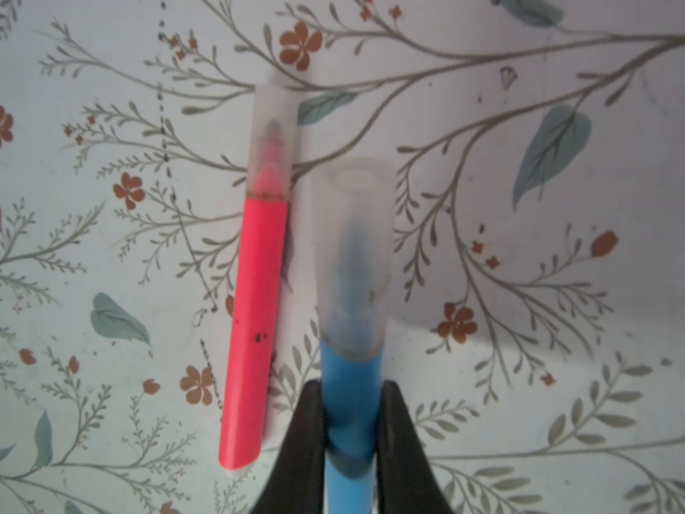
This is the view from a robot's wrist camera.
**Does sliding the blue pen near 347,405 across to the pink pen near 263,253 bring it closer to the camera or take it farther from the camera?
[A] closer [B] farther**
B

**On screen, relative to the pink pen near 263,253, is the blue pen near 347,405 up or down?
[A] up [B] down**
B

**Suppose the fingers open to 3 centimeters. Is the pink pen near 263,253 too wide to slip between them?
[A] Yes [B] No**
B

